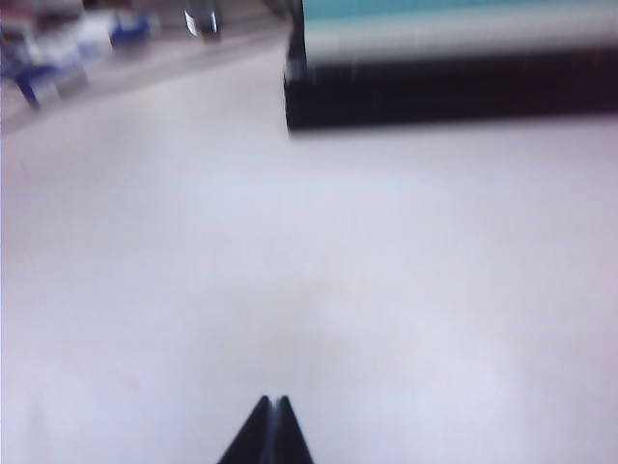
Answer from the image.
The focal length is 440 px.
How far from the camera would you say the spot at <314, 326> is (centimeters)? 23.4 cm
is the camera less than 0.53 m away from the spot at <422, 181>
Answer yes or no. Yes
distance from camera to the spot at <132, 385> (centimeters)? 22.0 cm
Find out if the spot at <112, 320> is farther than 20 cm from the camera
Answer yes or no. Yes
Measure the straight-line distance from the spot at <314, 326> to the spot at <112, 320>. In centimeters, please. 11.6 cm
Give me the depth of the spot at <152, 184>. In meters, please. 0.340 m
